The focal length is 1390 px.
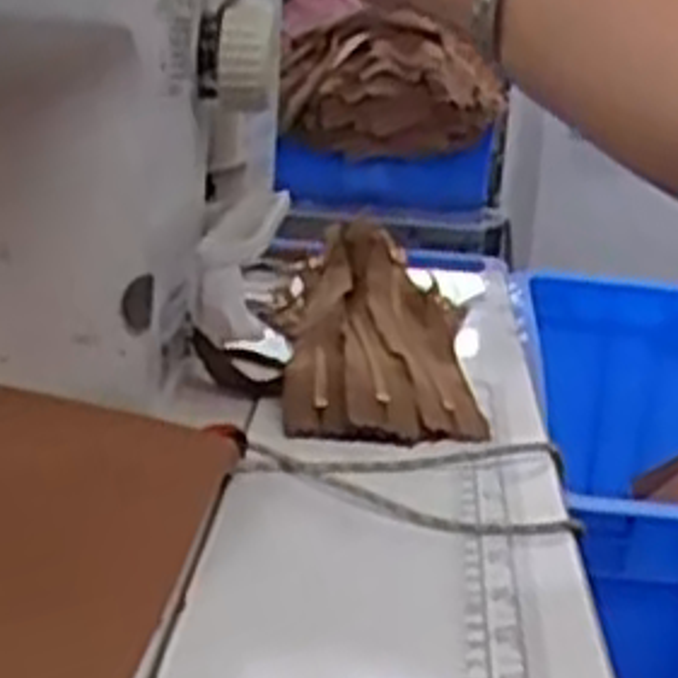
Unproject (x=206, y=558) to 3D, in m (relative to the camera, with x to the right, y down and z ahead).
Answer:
(-0.038, 0.062, 0.395)

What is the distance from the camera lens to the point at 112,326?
1.469 feet

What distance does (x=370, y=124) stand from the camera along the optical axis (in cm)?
240.4

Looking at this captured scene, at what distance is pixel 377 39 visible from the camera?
7.839 ft

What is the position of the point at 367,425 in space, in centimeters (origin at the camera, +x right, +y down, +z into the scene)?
(1.0, 3.1, 49.5)

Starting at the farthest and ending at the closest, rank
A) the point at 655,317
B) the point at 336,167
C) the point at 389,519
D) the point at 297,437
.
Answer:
1. the point at 336,167
2. the point at 655,317
3. the point at 297,437
4. the point at 389,519

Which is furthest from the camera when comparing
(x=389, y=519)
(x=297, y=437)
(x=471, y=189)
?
(x=471, y=189)

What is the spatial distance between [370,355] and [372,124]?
190.1 cm

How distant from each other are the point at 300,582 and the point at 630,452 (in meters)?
0.74

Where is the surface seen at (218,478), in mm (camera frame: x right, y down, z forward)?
(-39, 45, 446)

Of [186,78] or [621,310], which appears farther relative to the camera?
[621,310]

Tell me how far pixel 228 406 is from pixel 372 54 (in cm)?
191.4

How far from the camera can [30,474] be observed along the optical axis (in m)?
0.42

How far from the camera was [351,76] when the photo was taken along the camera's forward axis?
2.35 meters

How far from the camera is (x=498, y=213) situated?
2.89 m

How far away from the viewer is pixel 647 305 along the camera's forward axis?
1086 millimetres

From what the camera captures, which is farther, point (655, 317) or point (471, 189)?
point (471, 189)

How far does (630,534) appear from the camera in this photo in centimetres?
64.3

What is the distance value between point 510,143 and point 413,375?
2338 mm

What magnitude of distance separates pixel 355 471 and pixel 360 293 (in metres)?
0.17

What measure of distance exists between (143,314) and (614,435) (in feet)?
2.28

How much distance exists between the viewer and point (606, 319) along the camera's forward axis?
1.10 metres

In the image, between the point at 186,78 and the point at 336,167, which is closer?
the point at 186,78
